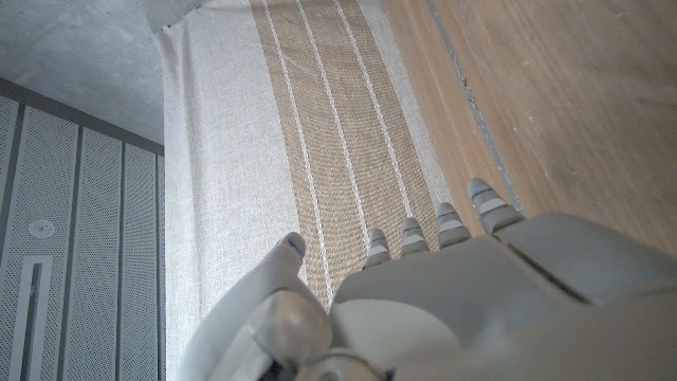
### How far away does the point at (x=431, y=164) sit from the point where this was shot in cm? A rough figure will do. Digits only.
53

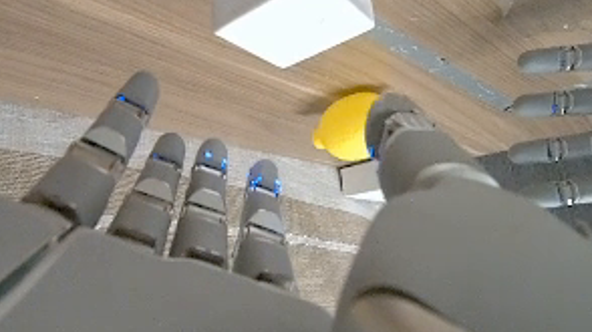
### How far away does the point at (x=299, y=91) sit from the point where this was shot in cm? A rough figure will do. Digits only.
40

